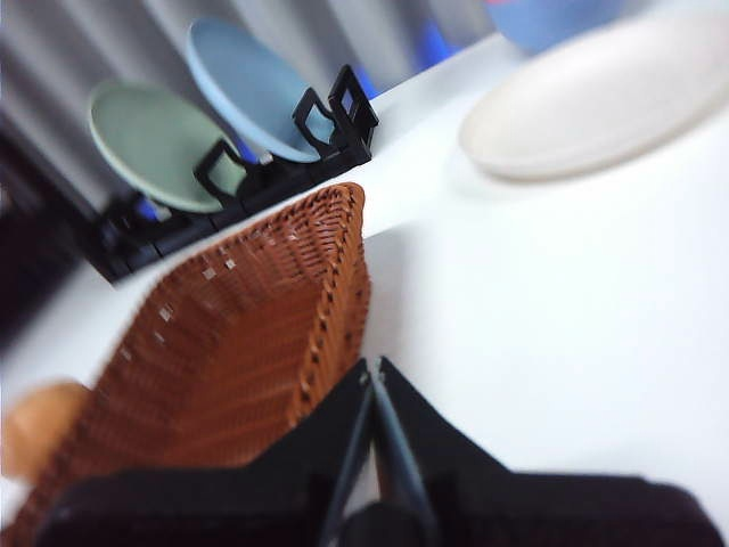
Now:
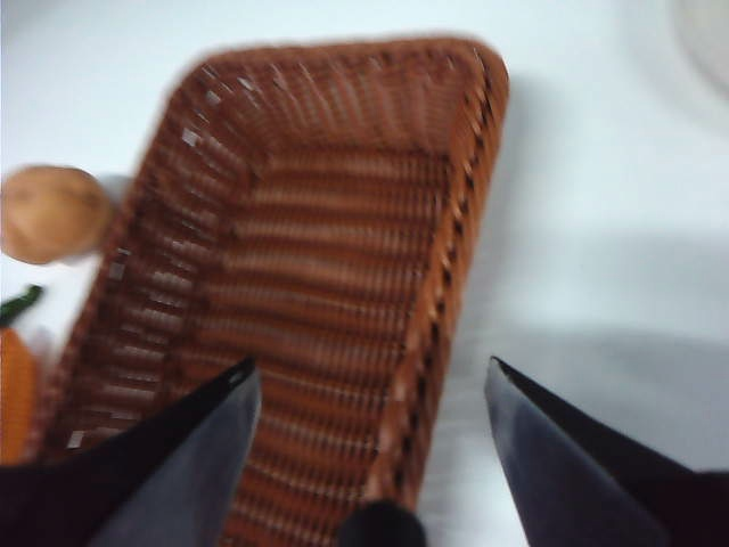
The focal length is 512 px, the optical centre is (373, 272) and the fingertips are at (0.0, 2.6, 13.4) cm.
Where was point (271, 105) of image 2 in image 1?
[224, 283]
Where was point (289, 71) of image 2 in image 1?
[233, 248]
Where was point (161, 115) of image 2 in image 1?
[142, 301]
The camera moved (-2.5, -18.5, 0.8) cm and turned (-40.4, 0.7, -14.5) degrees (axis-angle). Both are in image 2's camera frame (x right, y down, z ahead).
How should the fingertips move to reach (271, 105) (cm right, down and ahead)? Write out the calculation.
Same point in image 1: (224, 283)
Lens distortion: small
With the camera's turn undone = (224, 283) rotated by (40.4, -0.7, 14.5) degrees = (227, -202)
Shift in y = -202 - 105 = -307 px
Pixels from centre = -202 - 272 = -474 px
Depth = (focal length * move down - pixels from centre * move ahead) / shift = (512 * (-18.5) - (-474) * 0.8) / (-307) = (-9472 - (-379.2)) / (-307) = -9092.8 / (-307) = 29.6 cm
Right of the camera = (x - centre x) * depth / focal length = (271 - 373) * 29.6 / 512 = -5.9 cm
Down from the camera = (y - centre y) * depth / focal length = (105 - 272) * 29.6 / 512 = -9.7 cm
Offset = (right, down, depth) - fingertips = (-5.9, -9.7, 29.6) - (0.0, 2.6, 13.4) = (-5.9, -12.3, 16.2) cm
Would closing now pinch that exact spot? no
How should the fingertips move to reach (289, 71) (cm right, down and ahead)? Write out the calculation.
Same point in image 1: (233, 248)
Lens distortion: small
With the camera's turn undone = (233, 248) rotated by (40.4, -0.7, 14.5) degrees = (242, -263)
Shift in y = -263 - 71 = -334 px
Pixels from centre = -263 - 272 = -535 px
Depth = (focal length * move down - pixels from centre * move ahead) / shift = (512 * (-18.5) - (-535) * 0.8) / (-334) = (-9472 - (-428)) / (-334) = -9044 / (-334) = 27.1 cm
Right of the camera = (x - centre x) * depth / focal length = (289 - 373) * 27.1 / 512 = -4.4 cm
Down from the camera = (y - centre y) * depth / focal length = (71 - 272) * 27.1 / 512 = -10.6 cm
Offset = (right, down, depth) - fingertips = (-4.4, -10.6, 27.1) - (0.0, 2.6, 13.4) = (-4.4, -13.2, 13.7) cm
Would closing now pinch that exact spot? no
